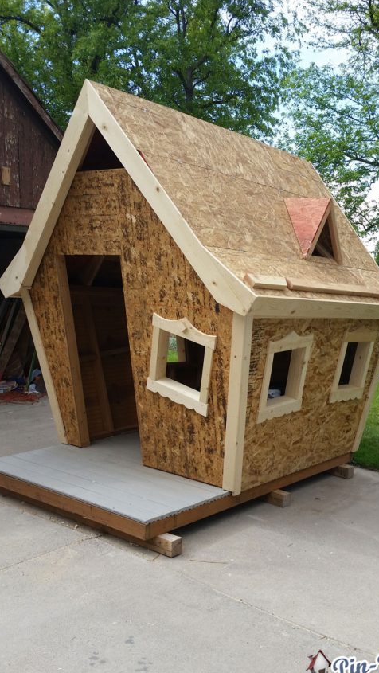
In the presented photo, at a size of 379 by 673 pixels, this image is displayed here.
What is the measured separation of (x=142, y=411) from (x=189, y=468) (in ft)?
2.13

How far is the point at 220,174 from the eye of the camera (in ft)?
19.5

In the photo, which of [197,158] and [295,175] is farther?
[295,175]

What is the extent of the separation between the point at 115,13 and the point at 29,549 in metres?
22.5

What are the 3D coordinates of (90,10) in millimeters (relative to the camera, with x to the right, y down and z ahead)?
(-3542, -11633, 22927)

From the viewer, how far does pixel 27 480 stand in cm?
547

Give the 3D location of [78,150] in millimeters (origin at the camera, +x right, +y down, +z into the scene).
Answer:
(-972, -1631, 5656)

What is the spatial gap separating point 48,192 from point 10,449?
325 cm

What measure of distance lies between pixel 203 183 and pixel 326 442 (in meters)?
2.74

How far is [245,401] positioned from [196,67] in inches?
828

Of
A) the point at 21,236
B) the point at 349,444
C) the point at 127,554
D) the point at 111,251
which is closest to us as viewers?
the point at 127,554

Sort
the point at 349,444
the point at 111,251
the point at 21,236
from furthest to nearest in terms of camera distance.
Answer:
the point at 21,236 → the point at 349,444 → the point at 111,251

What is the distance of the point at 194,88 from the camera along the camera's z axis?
939 inches

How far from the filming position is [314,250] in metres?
6.57

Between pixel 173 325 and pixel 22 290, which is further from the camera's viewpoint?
pixel 22 290

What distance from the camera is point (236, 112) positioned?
24.5 meters

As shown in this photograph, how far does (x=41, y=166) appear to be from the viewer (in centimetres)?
1052

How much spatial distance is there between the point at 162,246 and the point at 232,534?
2.34m

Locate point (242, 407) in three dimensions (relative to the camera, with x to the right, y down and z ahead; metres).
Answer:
(0.40, 0.54, 4.96)

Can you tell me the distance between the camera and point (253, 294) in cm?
456

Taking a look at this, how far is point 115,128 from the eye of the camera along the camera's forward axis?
5301 millimetres

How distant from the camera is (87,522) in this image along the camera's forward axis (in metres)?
5.16
